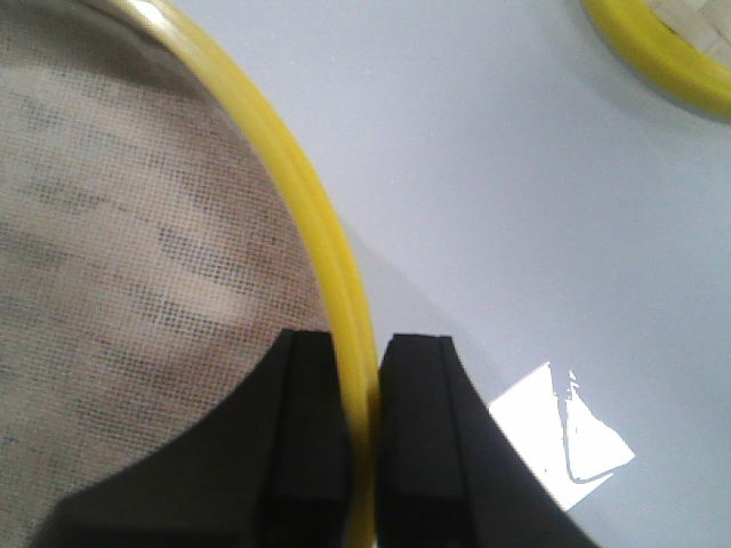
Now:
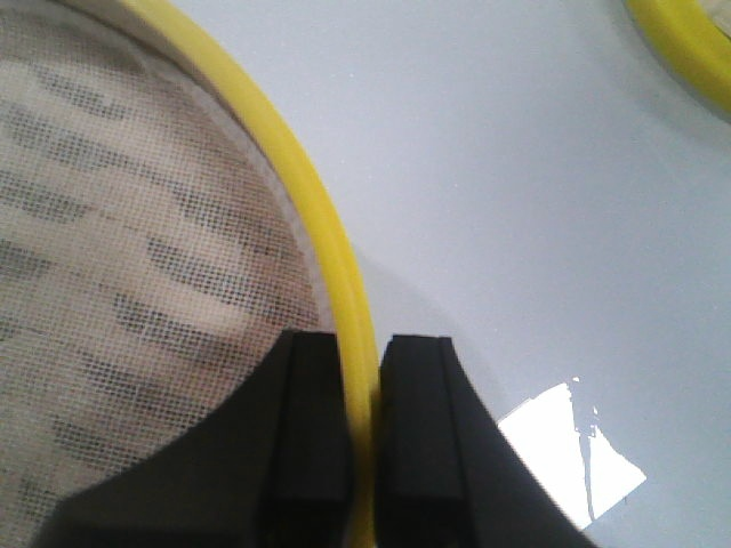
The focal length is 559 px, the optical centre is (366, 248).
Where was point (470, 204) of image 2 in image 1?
[448, 175]
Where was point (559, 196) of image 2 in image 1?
[527, 168]
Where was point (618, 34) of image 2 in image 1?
[583, 22]
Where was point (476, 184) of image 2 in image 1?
[454, 157]
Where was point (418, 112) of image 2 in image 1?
[402, 93]
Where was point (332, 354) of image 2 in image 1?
on the gripper
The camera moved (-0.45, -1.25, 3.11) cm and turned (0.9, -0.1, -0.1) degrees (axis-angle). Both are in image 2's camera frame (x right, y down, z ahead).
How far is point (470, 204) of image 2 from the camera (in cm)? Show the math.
In image 1: (448, 175)
Lens distortion: small
With the camera's turn undone = (448, 175) rotated by (-0.9, 0.1, 0.1) degrees = (449, 184)
Shift in x = 449 - 470 = -21 px
Pixels from centre = 449 - 366 = 83 px
Depth = (focal length * move right - pixels from centre * move ahead) / shift = (559 * (-0.45) - 83 * 3.11) / (-21) = (-251.55 - 258.13) / (-21) = -509.68 / (-21) = 24.3 cm
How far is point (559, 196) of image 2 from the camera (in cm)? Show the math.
In image 1: (527, 168)
Lens distortion: small
With the camera's turn undone = (527, 168) rotated by (-0.9, 0.1, 0.1) degrees = (528, 177)
Shift in x = 528 - 559 = -31 px
Pixels from centre = 528 - 366 = 162 px
Depth = (focal length * move right - pixels from centre * move ahead) / shift = (559 * (-0.45) - 162 * 3.11) / (-31) = (-251.55 - 503.82) / (-31) = -755.37 / (-31) = 24.4 cm
